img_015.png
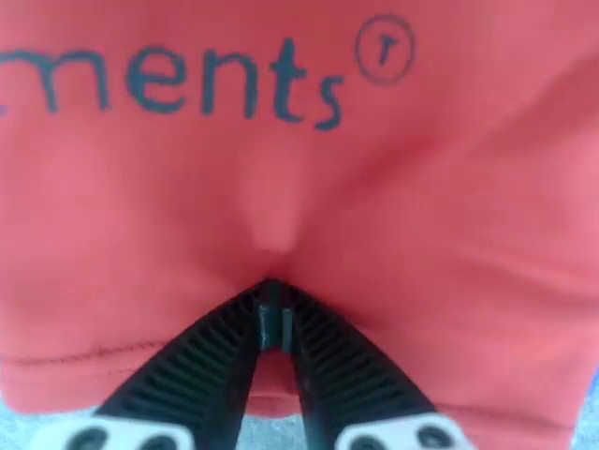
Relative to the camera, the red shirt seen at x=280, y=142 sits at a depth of 4.4 in.
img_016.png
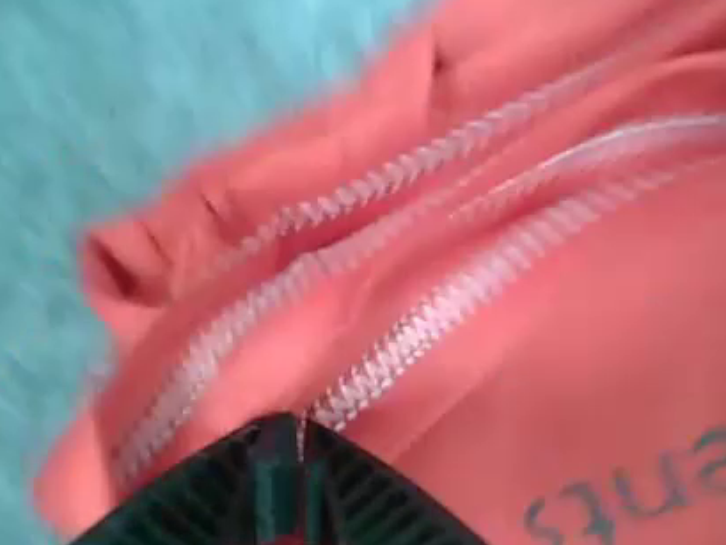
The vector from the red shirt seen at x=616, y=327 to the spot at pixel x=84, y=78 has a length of 4.0 in.
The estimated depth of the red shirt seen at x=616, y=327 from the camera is 5.6 in.
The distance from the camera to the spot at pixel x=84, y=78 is 5.5 in.
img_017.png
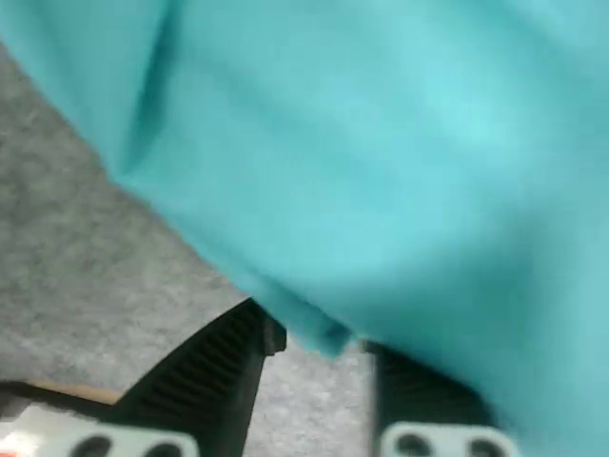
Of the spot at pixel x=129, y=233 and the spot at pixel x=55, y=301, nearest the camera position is the spot at pixel x=129, y=233.
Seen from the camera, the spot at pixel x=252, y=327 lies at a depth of 4.5 in.
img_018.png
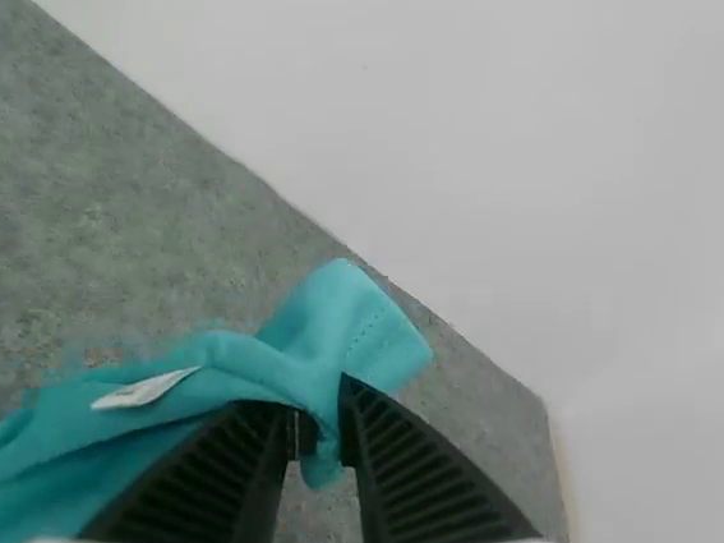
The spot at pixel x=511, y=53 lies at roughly 15.9 in from the camera.
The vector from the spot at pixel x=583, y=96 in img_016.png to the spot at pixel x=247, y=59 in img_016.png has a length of 2.3 in.
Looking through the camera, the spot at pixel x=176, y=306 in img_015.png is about 5.1 in away.
